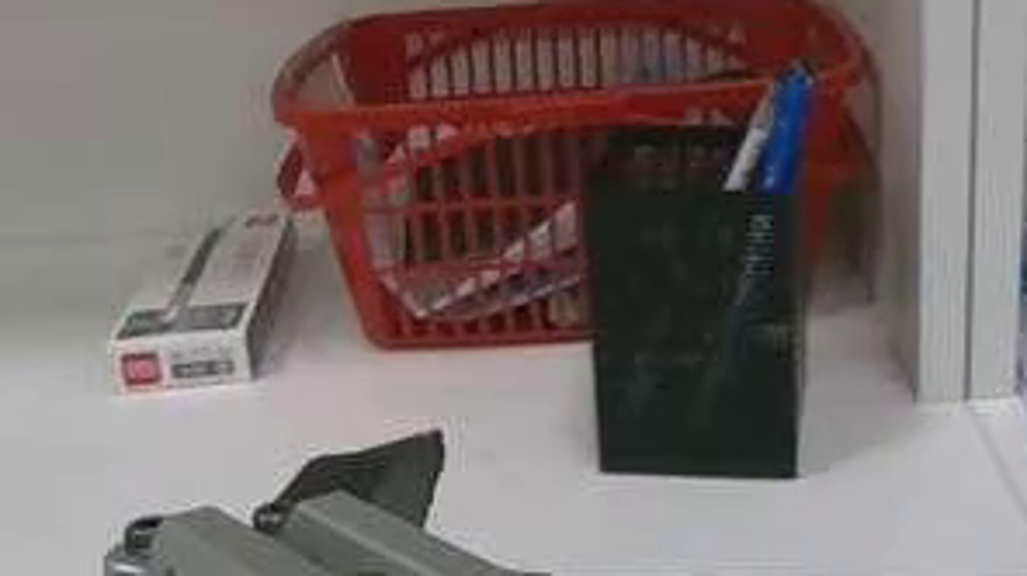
the black pen holder est. width = 0.072 m
farther one between the black pen holder and the small box at <199, 320> = The small box
physical length of the black pen holder = 0.128 m
the red basket depth estimate = 0.534 m
